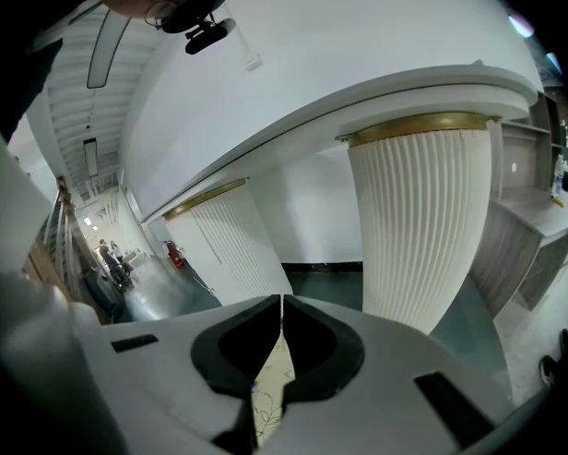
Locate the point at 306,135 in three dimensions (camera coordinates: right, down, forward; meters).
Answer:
(0.026, -0.107, 0.143)

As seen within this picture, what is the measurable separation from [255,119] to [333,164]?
0.554 meters

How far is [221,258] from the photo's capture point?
47.8 cm

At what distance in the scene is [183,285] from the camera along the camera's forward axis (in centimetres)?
138.3

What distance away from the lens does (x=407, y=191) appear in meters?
0.153

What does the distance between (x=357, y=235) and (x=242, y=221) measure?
0.602 meters

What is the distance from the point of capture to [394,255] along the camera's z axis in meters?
0.220

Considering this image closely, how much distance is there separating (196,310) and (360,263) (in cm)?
134.4

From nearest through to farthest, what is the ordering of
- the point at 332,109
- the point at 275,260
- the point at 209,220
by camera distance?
1. the point at 332,109
2. the point at 209,220
3. the point at 275,260

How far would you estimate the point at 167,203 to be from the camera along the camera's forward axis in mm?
306

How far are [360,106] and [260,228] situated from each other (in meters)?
0.562

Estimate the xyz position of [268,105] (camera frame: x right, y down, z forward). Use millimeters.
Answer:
(-16, -133, 122)

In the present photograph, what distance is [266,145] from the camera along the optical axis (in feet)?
0.557

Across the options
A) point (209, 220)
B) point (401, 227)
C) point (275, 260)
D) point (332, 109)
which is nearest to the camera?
point (332, 109)

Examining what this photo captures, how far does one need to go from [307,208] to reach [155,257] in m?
4.011

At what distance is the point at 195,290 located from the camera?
1.240 m

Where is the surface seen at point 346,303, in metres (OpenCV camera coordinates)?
(0.338, 0.412, 0.671)

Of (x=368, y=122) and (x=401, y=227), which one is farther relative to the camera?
(x=401, y=227)

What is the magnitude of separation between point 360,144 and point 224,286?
0.626 m

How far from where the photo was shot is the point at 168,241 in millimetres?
1727

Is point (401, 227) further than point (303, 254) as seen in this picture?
No

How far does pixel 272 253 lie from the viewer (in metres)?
0.685

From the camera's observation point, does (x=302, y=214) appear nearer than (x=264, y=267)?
No
